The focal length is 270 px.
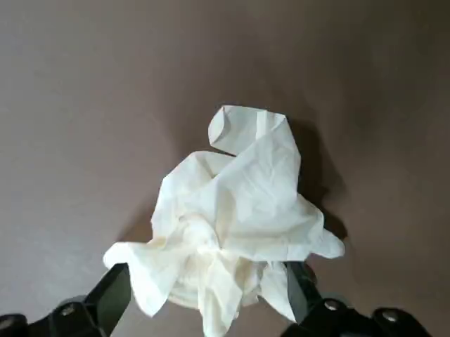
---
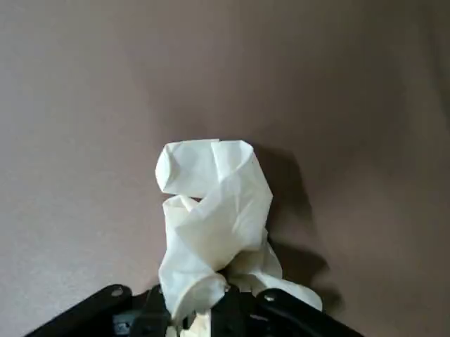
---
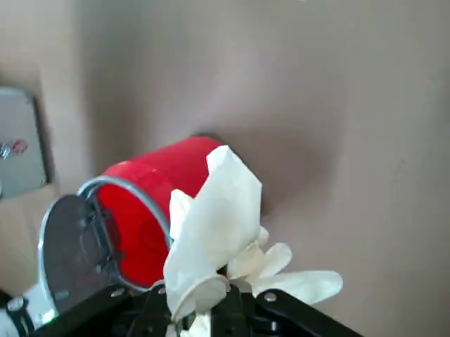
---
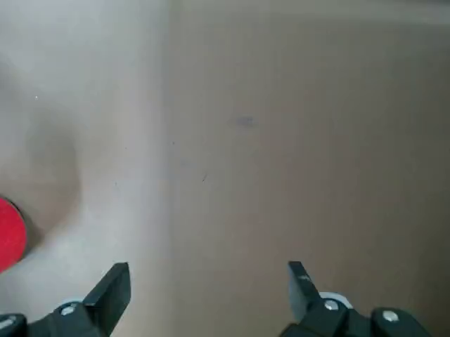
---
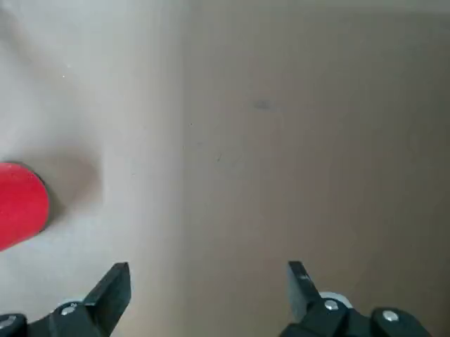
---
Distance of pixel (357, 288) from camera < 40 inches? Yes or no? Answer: Yes.
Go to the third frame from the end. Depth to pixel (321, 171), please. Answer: 15.7 inches.
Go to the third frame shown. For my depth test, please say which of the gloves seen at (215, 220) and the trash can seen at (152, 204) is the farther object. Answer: The trash can is farther.
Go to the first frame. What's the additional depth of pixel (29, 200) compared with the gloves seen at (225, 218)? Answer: Approximately 1.3 inches.
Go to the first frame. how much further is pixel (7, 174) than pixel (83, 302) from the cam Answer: Something like 2.9 inches.
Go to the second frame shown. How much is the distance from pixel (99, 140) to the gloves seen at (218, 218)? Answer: Somewhere around 3.1 inches.
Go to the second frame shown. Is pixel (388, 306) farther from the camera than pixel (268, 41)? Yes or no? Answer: Yes.
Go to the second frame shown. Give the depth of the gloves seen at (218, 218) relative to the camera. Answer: Somewhere near 4.9 inches.
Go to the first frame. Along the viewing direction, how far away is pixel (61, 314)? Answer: Maybe 3.7 inches.
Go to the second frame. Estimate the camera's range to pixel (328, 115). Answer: Roughly 5.9 inches.
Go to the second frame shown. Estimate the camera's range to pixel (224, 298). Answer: Depth: 4.1 inches.
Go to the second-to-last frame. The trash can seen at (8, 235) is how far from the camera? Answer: I'd say 21.3 inches.
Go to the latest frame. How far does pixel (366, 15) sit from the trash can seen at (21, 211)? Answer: 32.9 inches or so.
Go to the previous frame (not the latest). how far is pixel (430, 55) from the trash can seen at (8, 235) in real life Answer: About 37.9 inches.
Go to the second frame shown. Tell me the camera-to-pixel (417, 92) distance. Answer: 5.9 inches.
